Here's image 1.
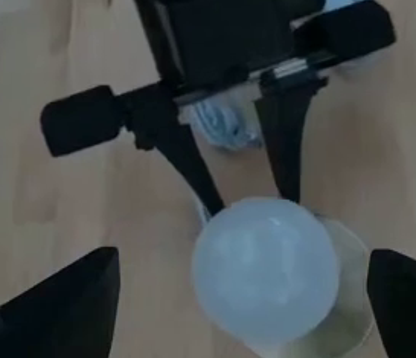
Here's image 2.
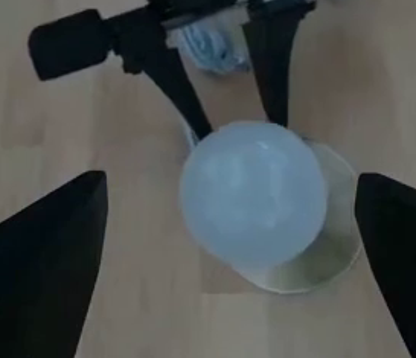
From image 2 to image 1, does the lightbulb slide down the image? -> Yes.
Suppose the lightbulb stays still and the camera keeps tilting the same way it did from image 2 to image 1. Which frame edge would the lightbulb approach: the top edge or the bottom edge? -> The bottom edge.
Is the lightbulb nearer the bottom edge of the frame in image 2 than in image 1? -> No.
